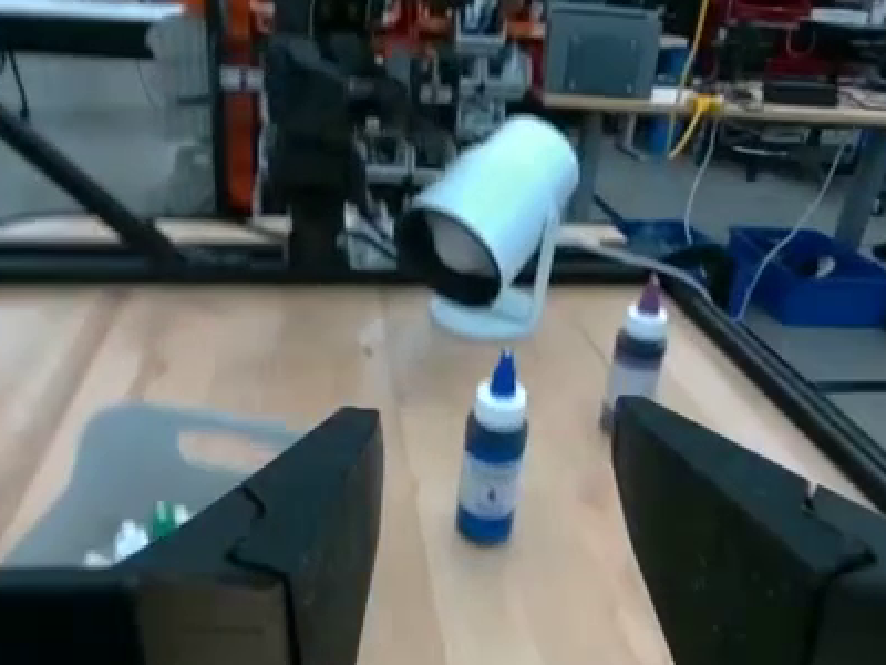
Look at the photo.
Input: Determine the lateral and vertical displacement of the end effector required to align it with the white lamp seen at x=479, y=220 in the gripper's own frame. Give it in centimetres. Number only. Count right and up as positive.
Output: [2.3, -7.5]
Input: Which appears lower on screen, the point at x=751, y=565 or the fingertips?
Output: The point at x=751, y=565.
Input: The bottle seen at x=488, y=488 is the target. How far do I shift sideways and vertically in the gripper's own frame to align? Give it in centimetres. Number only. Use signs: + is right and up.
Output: [1.9, -17.2]
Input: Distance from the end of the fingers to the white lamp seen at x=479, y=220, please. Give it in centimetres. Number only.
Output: 42.4
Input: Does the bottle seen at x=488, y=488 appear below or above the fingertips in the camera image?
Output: Below.
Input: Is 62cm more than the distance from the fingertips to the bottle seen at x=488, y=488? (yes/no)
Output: Yes.
